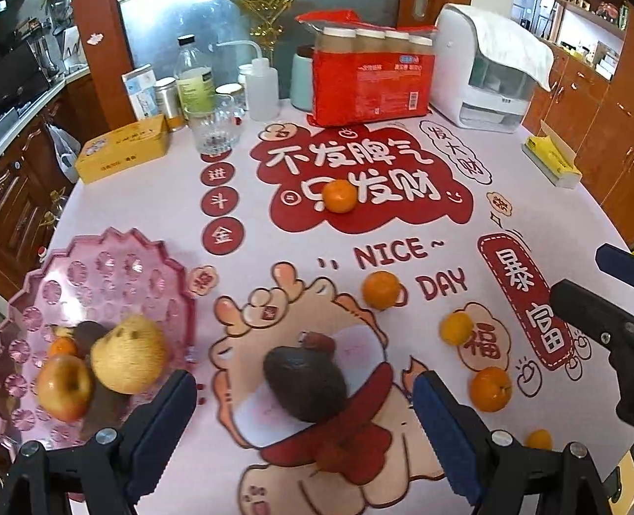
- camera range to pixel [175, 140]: 51.2 cm
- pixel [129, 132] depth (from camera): 45.8 cm
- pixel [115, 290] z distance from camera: 28.0 cm
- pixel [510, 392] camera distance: 22.3 cm
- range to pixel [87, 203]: 40.8 cm
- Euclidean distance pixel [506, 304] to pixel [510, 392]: 12.8 cm
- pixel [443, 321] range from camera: 30.3 cm
